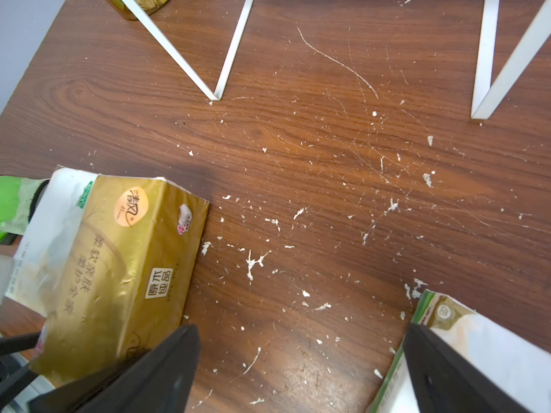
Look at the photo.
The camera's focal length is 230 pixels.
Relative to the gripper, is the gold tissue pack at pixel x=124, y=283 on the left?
yes

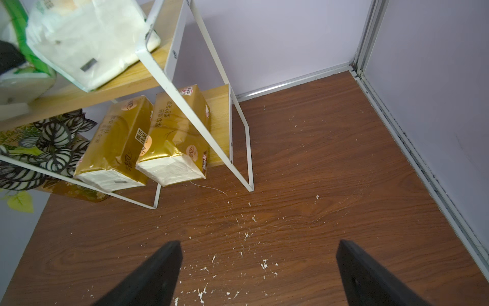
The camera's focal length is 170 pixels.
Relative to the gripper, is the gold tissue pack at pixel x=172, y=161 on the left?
yes

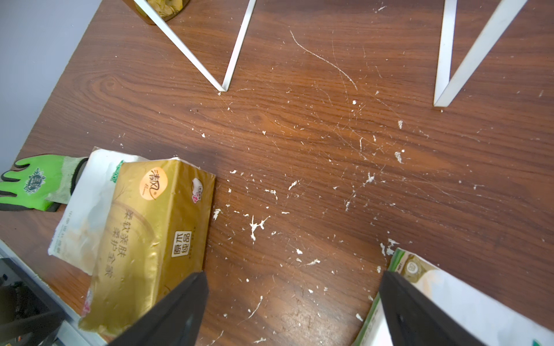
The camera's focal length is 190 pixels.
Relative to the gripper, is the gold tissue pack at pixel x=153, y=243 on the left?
yes

